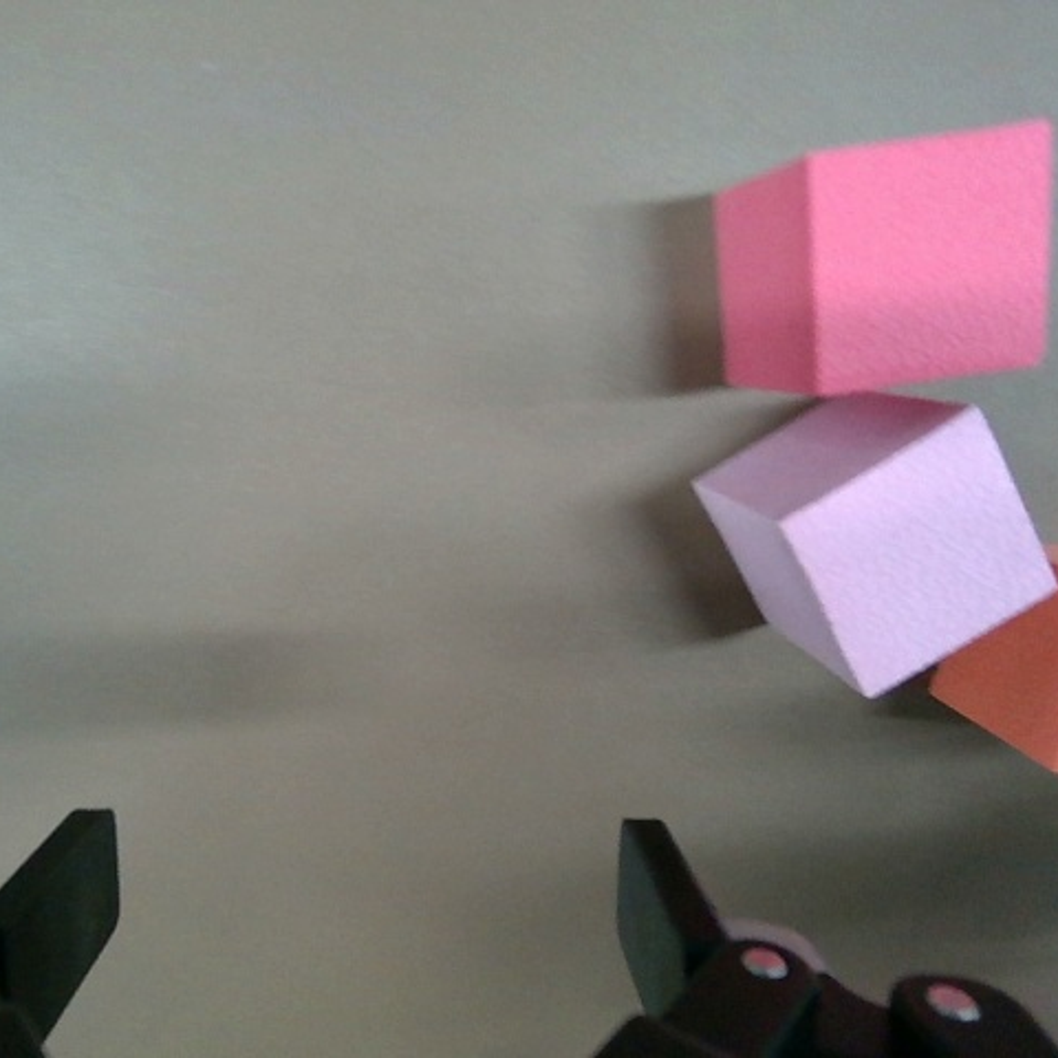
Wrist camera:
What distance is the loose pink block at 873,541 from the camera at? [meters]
0.23 m
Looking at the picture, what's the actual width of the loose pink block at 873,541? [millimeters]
83 mm
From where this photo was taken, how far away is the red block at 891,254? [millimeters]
211 mm
